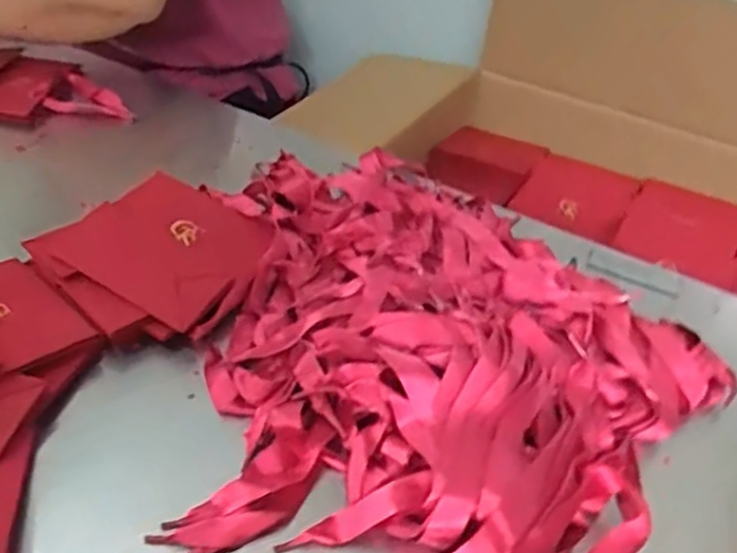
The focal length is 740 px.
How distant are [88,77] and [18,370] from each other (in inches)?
21.20

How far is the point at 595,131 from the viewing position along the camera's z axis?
4.028ft

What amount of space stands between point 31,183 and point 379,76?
1.718 ft

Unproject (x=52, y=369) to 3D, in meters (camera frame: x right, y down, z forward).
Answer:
(-0.229, 0.067, 0.521)

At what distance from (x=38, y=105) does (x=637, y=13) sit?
81.9cm

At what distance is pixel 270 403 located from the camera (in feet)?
1.707

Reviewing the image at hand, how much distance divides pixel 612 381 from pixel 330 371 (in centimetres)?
22.1

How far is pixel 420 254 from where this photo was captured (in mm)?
648

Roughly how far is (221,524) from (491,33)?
918 mm

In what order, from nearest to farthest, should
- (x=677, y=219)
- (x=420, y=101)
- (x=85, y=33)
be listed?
(x=85, y=33) < (x=677, y=219) < (x=420, y=101)

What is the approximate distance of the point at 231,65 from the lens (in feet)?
3.930

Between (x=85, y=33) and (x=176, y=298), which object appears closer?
(x=176, y=298)

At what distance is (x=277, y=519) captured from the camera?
1.526 feet

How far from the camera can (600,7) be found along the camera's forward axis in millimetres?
1096

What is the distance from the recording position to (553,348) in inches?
22.55

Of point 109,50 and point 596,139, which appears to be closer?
point 109,50

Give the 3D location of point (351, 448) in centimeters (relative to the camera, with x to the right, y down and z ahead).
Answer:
(-1.2, 12.0, 50.3)

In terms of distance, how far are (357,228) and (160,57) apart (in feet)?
1.862

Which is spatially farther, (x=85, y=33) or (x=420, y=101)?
(x=420, y=101)

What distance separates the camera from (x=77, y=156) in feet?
2.735

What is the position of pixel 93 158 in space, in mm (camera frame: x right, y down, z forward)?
(-316, -135, 844)

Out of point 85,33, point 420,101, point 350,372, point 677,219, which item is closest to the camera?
point 350,372

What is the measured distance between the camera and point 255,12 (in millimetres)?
1165
